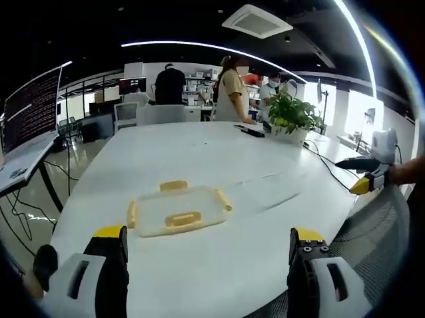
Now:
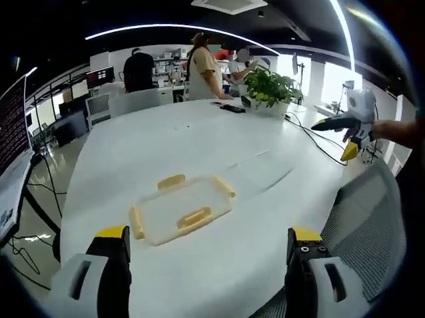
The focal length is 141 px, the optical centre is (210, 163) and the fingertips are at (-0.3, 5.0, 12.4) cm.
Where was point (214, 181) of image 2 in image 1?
[214, 193]
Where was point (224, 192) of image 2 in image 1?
[221, 204]
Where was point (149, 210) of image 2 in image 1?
[147, 207]
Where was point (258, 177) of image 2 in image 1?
[261, 197]
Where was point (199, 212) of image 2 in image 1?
[188, 215]
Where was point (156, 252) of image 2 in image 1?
[143, 243]
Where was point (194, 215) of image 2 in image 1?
[183, 217]
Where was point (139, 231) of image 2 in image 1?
[131, 221]
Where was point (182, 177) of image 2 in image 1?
[184, 183]
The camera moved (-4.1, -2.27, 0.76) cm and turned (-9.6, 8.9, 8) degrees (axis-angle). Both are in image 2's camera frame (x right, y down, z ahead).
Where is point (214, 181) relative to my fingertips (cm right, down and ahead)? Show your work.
Same point in image 1: (214, 193)
Lens distortion: small
Without the rotation = (214, 193) rotated by (9.6, -8.9, -8) degrees = (195, 170)
Parallax in x = 195 - 214 = -19 px
Pixels from centre = 195 - 210 = -15 px
Depth = (focal length · move right - pixels from centre · move ahead) / parallax = (141 · (-4.1) - (-15) · 0.76) / (-19) = (-578.1 - (-11.4)) / (-19) = -566.7 / (-19) = 29.8 cm
Right of the camera = (x - centre x) · depth / focal length = (214 - 210) · 29.8 / 141 = 0.8 cm
Down from the camera = (y - centre y) · depth / focal length = (181 - 163) · 29.8 / 141 = 3.8 cm
From the fingertips = (right, down, depth) - fingertips = (0.8, 3.8, 29.8) - (-0.3, 5.0, 12.4) = (1.1, -1.2, 17.4) cm
Between the fingers? no
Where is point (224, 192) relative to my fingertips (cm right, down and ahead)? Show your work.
Same point in image 1: (221, 204)
Lens distortion: small
Without the rotation = (221, 204) rotated by (9.6, -8.9, -8) degrees = (203, 179)
Parallax in x = 203 - 224 = -21 px
Pixels from centre = 203 - 210 = -7 px
Depth = (focal length · move right - pixels from centre · move ahead) / parallax = (141 · (-4.1) - (-7) · 0.76) / (-21) = (-578.1 - (-5.32)) / (-21) = -572.78 / (-21) = 27.3 cm
Right of the camera = (x - centre x) · depth / focal length = (224 - 210) · 27.3 / 141 = 2.7 cm
Down from the camera = (y - centre y) · depth / focal length = (192 - 163) · 27.3 / 141 = 5.6 cm
From the fingertips = (right, down, depth) - fingertips = (2.7, 5.6, 27.3) - (-0.3, 5.0, 12.4) = (3.0, 0.6, 14.9) cm
Between the fingers? no
